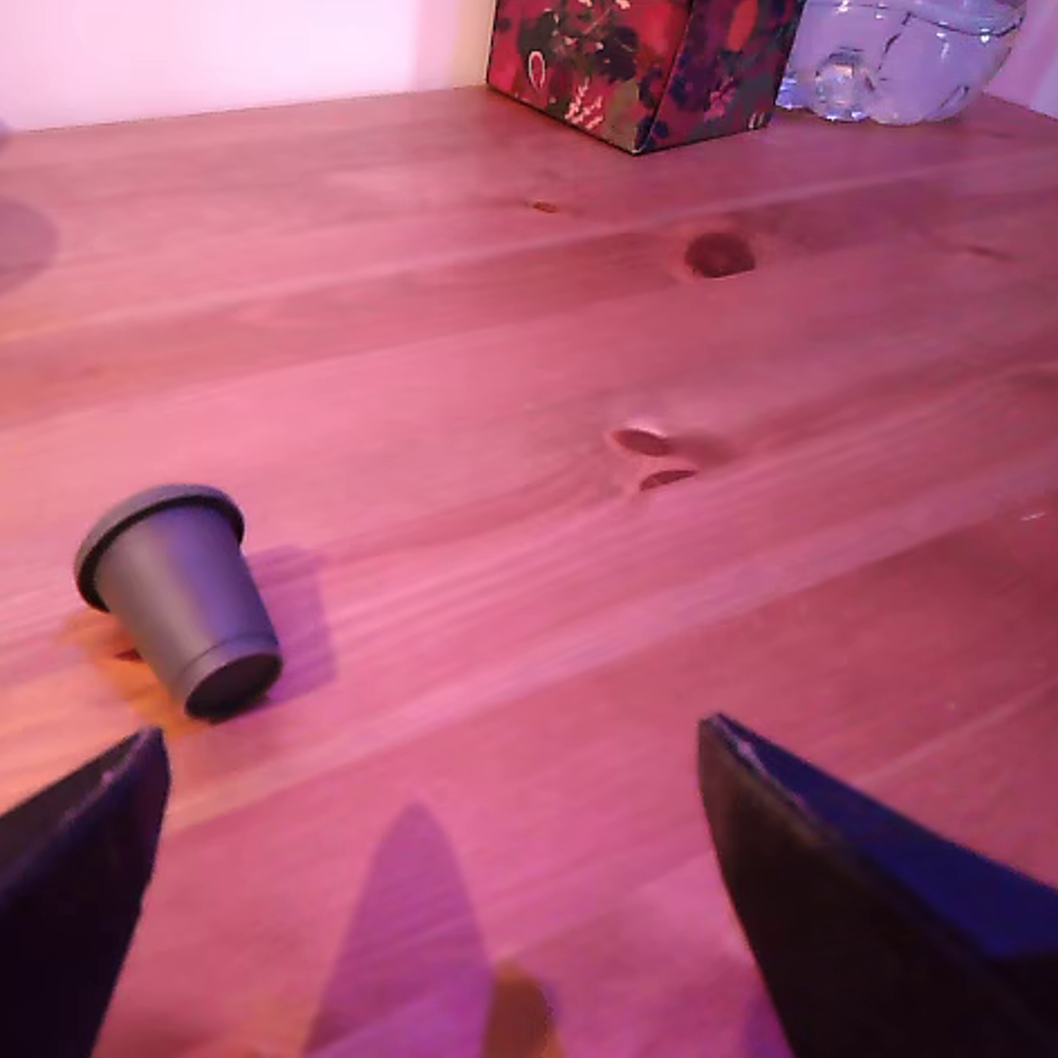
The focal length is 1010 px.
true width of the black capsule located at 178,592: 1.1 inches.
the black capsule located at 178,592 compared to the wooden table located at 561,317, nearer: The black capsule.
